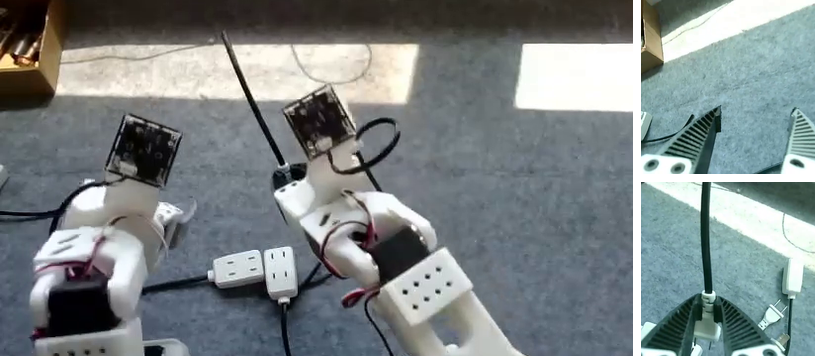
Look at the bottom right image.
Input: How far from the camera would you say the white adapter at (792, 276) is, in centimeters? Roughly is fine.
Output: 23 cm.
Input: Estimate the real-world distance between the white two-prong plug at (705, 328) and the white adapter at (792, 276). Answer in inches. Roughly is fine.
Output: 6 in.
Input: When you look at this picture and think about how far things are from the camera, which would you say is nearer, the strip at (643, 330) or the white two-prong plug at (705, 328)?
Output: The white two-prong plug.
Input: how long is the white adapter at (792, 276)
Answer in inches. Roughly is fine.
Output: 2 in.
